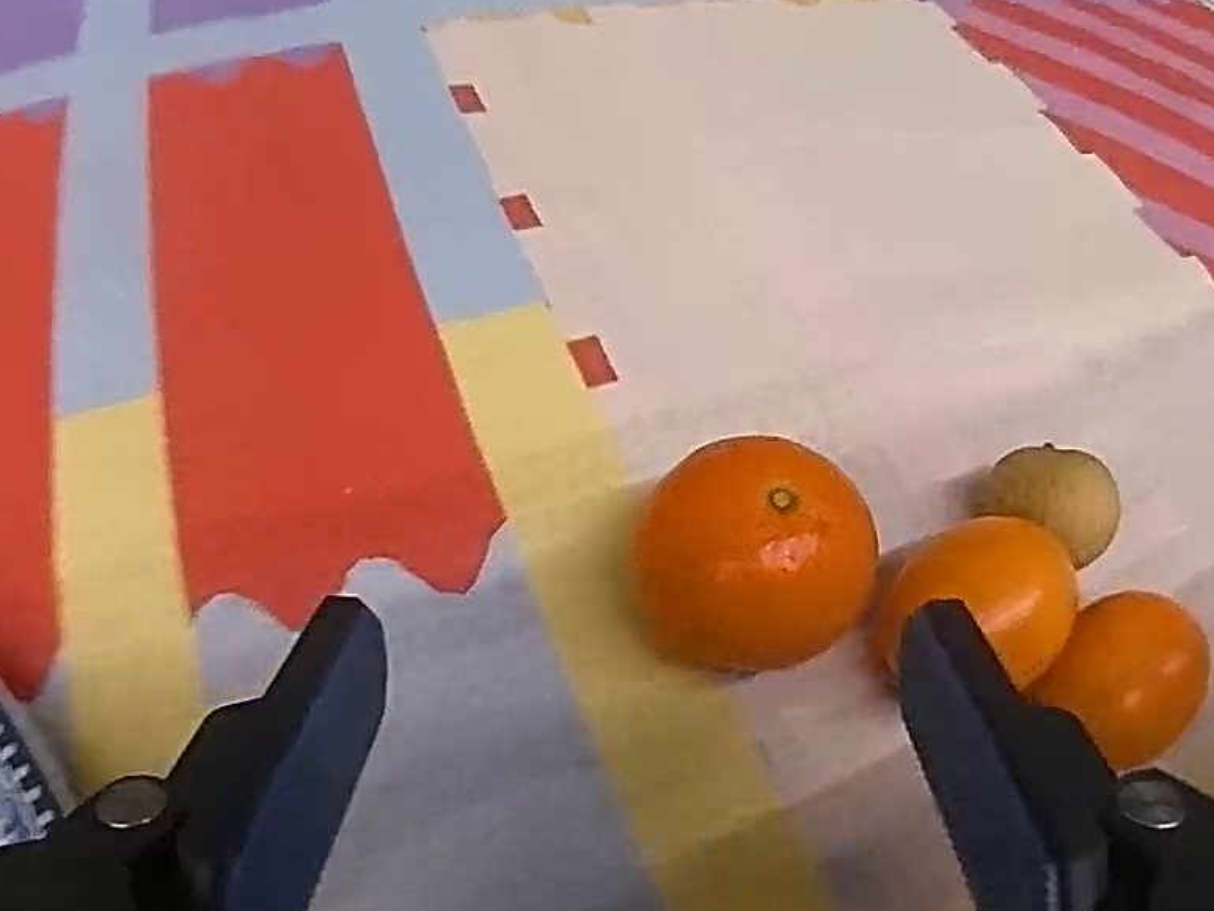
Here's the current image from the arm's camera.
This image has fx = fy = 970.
What's the distance to the largest orange from the camera position? Answer in mm. Number only.
144
In this image, is the largest orange narrower than 72mm?
Yes.
